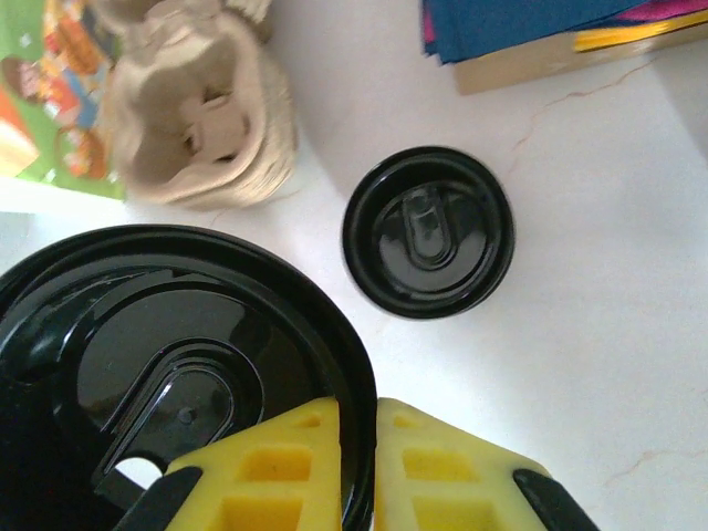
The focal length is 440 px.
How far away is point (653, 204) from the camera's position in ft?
0.796

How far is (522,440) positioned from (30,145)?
0.378 metres

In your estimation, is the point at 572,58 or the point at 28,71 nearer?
the point at 572,58

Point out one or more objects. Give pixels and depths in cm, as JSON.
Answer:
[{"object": "black lid", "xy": [166, 366], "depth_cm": 10.8}]

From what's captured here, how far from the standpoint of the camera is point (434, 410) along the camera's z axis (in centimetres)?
28.0

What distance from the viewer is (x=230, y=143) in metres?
0.287

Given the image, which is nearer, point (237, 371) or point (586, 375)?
point (237, 371)

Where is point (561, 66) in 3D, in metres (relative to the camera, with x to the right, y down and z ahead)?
(0.120, -0.114, 0.247)

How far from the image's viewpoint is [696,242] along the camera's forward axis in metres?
0.235

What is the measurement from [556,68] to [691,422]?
0.210 m

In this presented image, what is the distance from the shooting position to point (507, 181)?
26.9cm

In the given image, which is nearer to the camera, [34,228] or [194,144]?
[194,144]

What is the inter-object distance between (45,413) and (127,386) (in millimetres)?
19

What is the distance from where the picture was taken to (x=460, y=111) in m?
0.280

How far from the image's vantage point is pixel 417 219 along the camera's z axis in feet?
0.781

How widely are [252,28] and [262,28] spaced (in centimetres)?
4.0

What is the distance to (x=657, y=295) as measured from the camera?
0.790ft

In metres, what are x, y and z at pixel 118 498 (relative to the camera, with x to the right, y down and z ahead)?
(-0.058, 0.058, 0.108)
